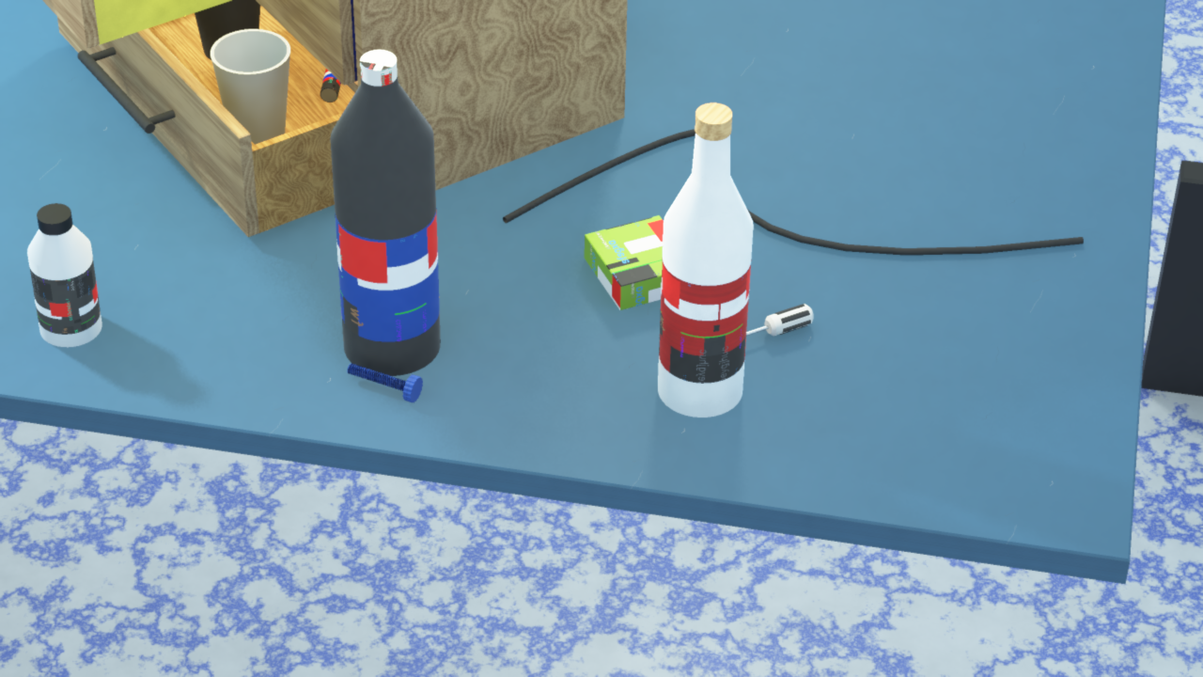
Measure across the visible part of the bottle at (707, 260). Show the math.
Actual span ≈ 7.4 cm
Edges: (663, 258), (750, 262)
Span in pixels = sqrt((750 - 663)^2 + (262 - 258)^2) = 87 px
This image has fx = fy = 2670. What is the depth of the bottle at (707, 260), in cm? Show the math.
Distance from the camera = focal length * actual span / span in pixels = 2670 * 7.4 / 87 = 227.1 cm
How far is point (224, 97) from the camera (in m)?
2.58
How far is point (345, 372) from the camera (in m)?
2.39
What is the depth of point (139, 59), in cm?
259.5
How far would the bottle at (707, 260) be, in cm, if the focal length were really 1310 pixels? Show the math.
Distance from the camera = focal length * actual span / span in pixels = 1310 * 7.4 / 87 = 111.4 cm
